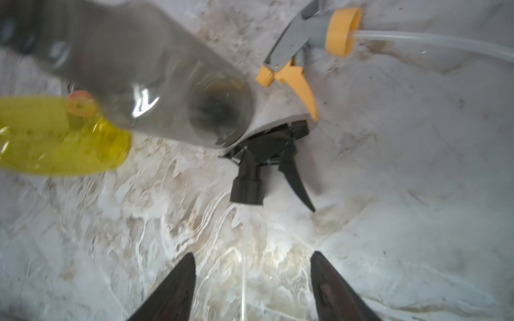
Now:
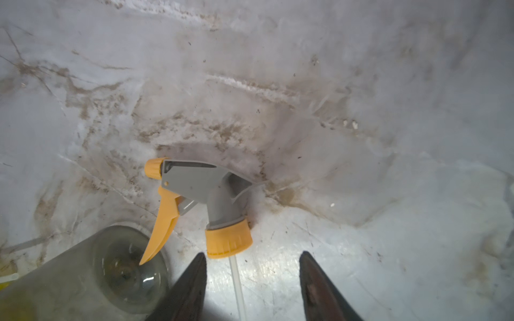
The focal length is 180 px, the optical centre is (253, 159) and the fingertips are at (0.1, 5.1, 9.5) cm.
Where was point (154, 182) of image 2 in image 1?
[259, 33]
